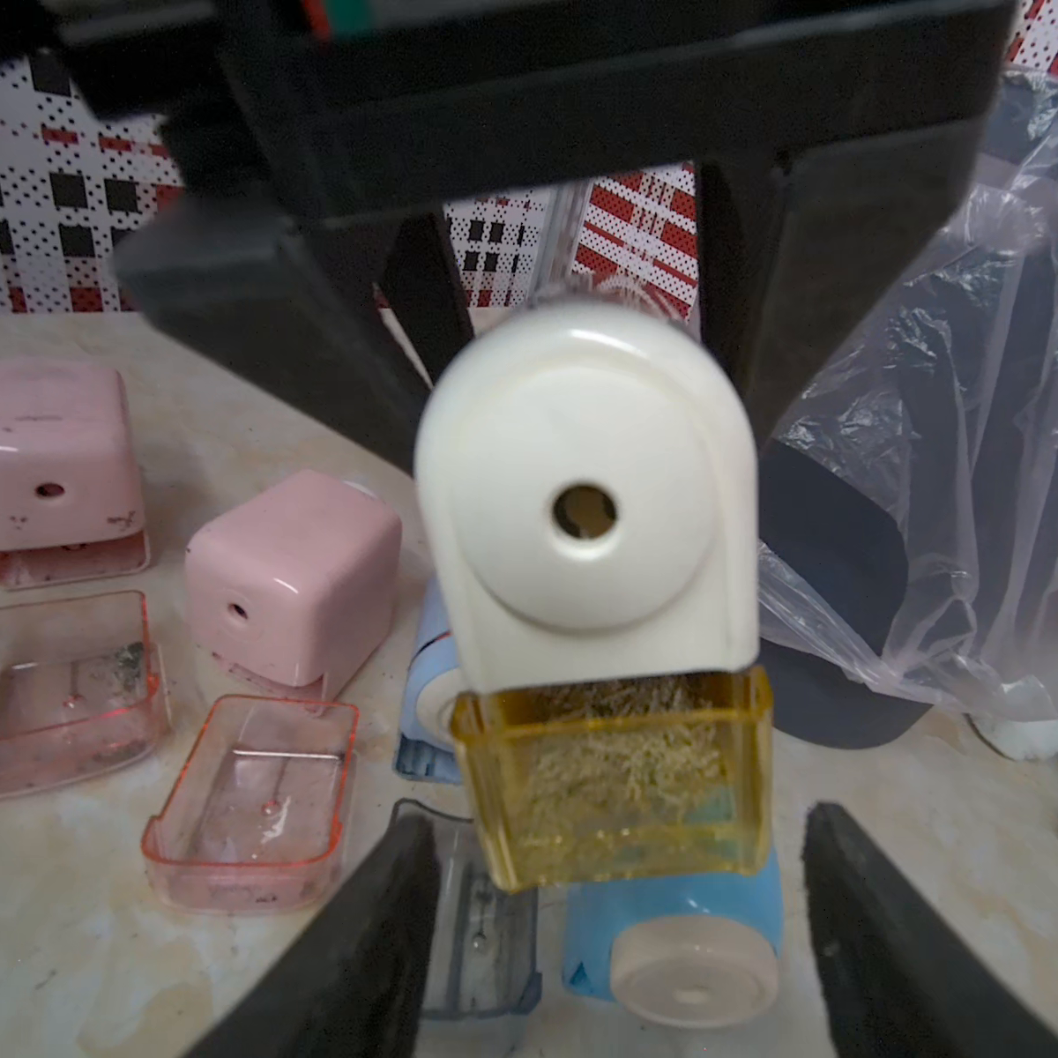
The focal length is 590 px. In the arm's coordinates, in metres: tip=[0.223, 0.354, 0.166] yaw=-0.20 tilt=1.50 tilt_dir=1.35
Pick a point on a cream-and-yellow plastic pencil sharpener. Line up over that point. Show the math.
Cream-and-yellow plastic pencil sharpener: pixel (585, 514)
Spot straight below the gripper: (618, 859)
Error right in the image ≈ -0.020 m
Error up in the image ≈ 0.012 m
Image right, in the arm's axes = (cos(yaw), sin(yaw)) = (cos(-0.20), sin(-0.20)) = (0.980, -0.199)
Image up, in the arm's axes = (-sin(yaw), cos(yaw)) = (0.199, 0.980)
Move = error right × image right + error up × image up = -0.020 × (0.980, -0.199) + 0.012 × (0.199, 0.980) = (-0.017, 0.016) m
Target = tip + move = (0.223, 0.354) + (-0.017, 0.016) = (0.206, 0.370) m
Distance to move = √((-0.017)² + 0.016²) = 0.023 m
Lined up already (within 0.02 m)? 0.023 ≥ 0.02, so no
